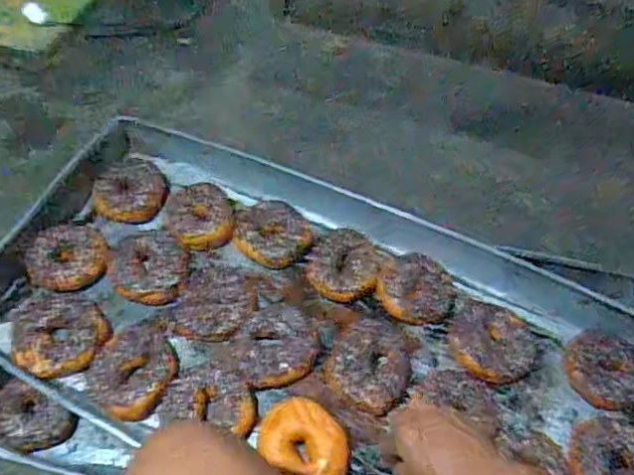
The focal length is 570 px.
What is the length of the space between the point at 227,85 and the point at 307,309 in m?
0.408

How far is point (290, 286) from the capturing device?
0.728m

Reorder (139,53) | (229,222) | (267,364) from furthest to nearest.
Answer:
(139,53) → (229,222) → (267,364)

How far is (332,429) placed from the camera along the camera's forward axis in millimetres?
618

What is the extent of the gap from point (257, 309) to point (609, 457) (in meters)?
0.438

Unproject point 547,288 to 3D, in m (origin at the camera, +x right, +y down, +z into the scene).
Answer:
(0.299, 0.066, 0.729)

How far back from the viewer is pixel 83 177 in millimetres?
815

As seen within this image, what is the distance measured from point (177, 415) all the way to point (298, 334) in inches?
6.42

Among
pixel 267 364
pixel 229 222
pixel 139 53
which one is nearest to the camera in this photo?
pixel 267 364

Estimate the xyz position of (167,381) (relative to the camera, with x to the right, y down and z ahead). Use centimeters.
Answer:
(-17.3, 16.7, 66.5)

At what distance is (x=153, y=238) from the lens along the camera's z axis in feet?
2.495

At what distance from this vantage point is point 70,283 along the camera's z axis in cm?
72.6

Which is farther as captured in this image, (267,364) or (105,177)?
(105,177)

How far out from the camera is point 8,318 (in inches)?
27.89

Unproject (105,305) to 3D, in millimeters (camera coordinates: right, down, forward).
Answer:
(-263, 85, 718)

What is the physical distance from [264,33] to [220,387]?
536 millimetres

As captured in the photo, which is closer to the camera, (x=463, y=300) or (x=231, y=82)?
(x=463, y=300)

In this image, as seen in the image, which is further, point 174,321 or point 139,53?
point 139,53

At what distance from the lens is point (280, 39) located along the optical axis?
88.3 cm

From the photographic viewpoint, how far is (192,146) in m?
0.894

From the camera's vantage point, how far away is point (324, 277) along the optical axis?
0.729m

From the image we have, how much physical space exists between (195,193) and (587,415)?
1.883 ft

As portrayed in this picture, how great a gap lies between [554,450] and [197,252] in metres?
0.495
